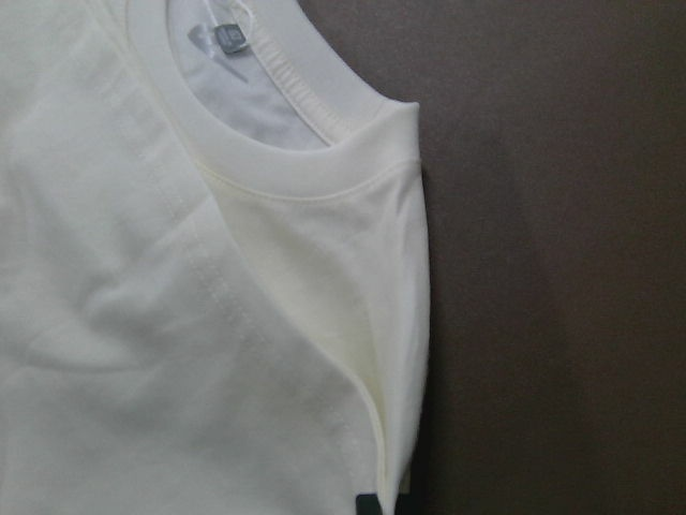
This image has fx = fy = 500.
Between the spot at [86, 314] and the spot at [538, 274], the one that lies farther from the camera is the spot at [86, 314].
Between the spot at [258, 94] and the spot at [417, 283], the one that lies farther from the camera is the spot at [258, 94].
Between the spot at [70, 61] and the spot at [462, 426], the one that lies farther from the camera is the spot at [70, 61].
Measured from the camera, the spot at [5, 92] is 0.241 metres away.
